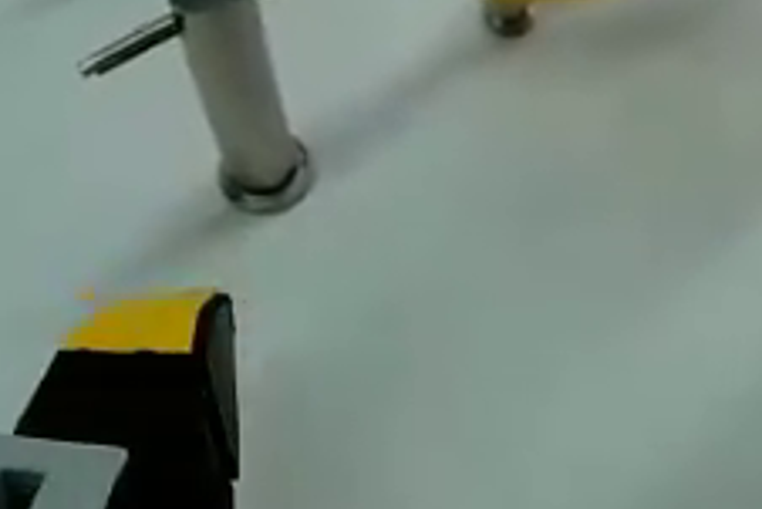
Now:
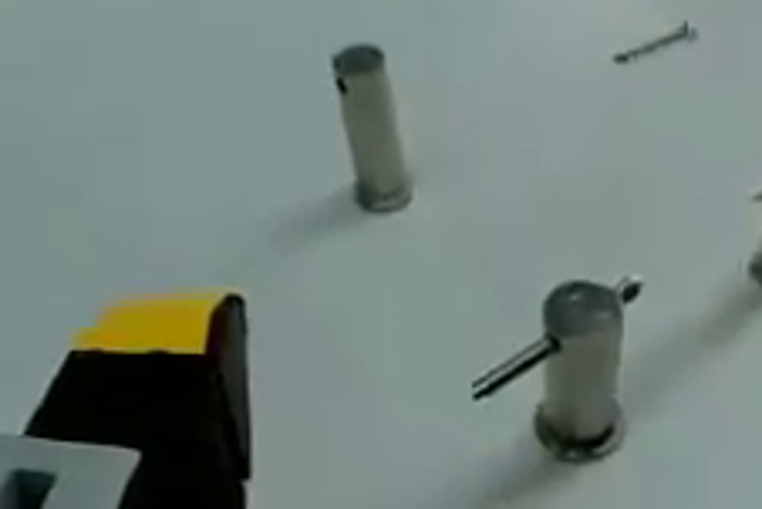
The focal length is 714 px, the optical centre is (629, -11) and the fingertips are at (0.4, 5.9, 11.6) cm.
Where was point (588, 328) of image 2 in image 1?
[214, 4]
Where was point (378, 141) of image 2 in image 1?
out of view
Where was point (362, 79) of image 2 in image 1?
out of view
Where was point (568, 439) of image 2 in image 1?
[245, 186]
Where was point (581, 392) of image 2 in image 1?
[247, 129]
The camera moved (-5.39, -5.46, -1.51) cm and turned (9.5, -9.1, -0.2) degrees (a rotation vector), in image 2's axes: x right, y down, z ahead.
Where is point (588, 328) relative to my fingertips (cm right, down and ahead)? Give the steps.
Same point in image 1: (214, 4)
Lens distortion: too large to triangulate
Depth by eye ≈ 15.0 cm
Right of the camera ≈ -0.9 cm
Down from the camera ≈ 7.8 cm
Offset = (right, down, depth) - fingertips = (-0.9, 7.8, 15.0) - (0.4, 5.9, 11.6) = (-1.3, 1.9, 3.4) cm
Is that point where the fingertips would close? no
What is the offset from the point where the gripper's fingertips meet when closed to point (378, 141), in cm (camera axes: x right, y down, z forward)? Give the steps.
Same point in image 1: out of view, so can't triangulate
Depth by eye ≈ 24.3 cm
Right of the camera ≈ -9.1 cm
Down from the camera ≈ 5.5 cm
Offset = (right, down, depth) - fingertips = (-9.1, 5.5, 24.3) - (0.4, 5.9, 11.6) = (-9.5, -0.4, 12.7) cm
Is that point where the fingertips would close? no
